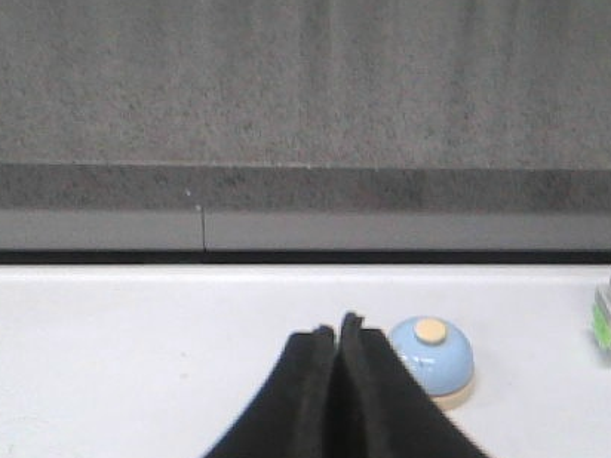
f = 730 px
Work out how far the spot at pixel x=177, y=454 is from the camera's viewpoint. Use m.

Close to 0.427 m.

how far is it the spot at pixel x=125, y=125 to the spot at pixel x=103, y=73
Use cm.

9.9 cm or so.

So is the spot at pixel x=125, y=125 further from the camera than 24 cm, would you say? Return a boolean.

true

